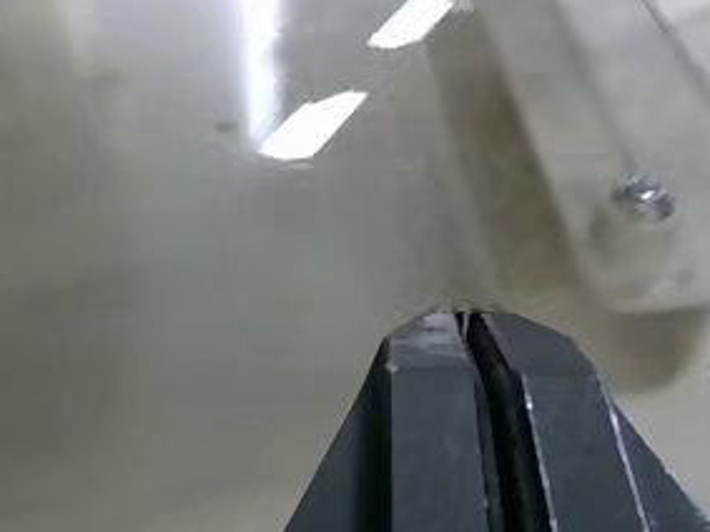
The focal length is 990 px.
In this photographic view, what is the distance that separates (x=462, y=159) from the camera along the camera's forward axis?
21.6 cm

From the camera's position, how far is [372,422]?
7.4cm

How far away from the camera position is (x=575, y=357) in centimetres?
8.0

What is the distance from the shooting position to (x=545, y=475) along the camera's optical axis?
0.07 metres

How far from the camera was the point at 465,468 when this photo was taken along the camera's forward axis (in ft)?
0.22

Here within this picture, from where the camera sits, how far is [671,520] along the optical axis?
65 millimetres

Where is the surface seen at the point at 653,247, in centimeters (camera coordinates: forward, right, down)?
(20.2, 6.1, -0.4)

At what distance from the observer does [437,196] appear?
20.7 centimetres

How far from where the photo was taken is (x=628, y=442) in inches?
2.77

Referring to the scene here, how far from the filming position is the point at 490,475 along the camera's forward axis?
0.07m
